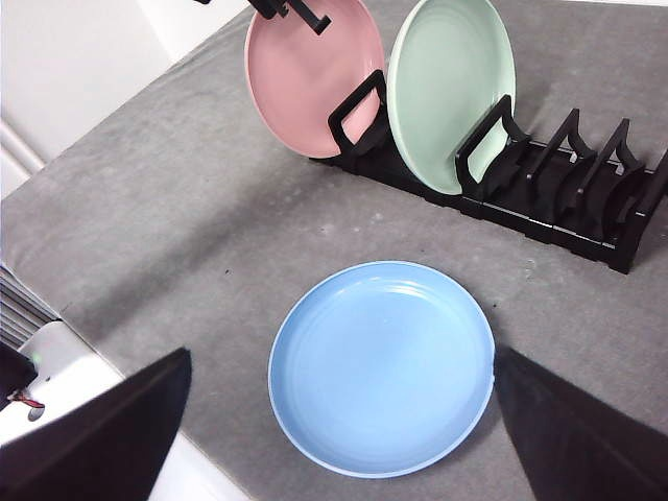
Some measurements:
Q: Which direction on screen, down or up, brings the green plate at (451, 63) to the blue plate at (381, 360)?
A: down
Q: Based on this photo, does the green plate at (451, 63) appear right of the end effector?
A: yes
Q: Is the blue plate at (381, 360) placed to the right of the hand?
A: yes
